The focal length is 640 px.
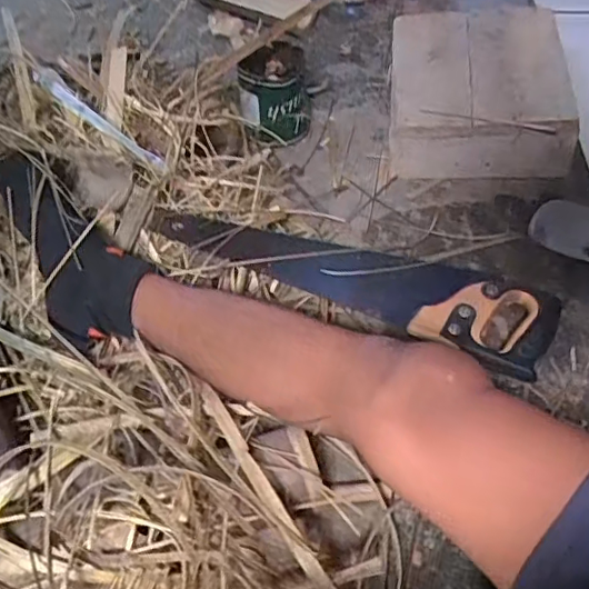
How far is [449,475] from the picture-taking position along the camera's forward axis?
0.457 m

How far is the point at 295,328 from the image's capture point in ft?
1.895

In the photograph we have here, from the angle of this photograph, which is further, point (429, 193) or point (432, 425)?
point (429, 193)

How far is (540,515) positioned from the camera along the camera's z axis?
17.19 inches

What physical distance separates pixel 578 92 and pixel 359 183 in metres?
0.317

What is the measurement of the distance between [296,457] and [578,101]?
65.0 centimetres

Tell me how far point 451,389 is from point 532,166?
0.467 metres

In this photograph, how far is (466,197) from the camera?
851 millimetres

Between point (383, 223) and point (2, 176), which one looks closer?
point (2, 176)

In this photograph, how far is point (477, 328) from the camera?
0.681 meters

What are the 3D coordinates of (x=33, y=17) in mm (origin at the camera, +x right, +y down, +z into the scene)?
(-471, -501, 1167)

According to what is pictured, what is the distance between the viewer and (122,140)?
29.77 inches

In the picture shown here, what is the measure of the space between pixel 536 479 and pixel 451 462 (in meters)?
0.058

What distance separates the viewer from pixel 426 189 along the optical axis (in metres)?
0.853

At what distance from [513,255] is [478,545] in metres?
0.372

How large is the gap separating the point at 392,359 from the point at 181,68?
69.9cm

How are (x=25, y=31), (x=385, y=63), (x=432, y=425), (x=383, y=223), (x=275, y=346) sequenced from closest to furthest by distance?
1. (x=432, y=425)
2. (x=275, y=346)
3. (x=383, y=223)
4. (x=385, y=63)
5. (x=25, y=31)

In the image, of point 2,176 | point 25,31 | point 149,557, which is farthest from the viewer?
point 25,31

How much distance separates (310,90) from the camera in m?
0.974

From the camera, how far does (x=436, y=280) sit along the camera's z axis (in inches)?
28.79

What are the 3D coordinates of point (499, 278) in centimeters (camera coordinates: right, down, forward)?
(23.8, -1.9, 73.3)

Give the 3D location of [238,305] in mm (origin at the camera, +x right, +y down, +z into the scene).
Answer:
(-54, 10, 614)

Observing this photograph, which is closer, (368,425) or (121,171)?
(368,425)
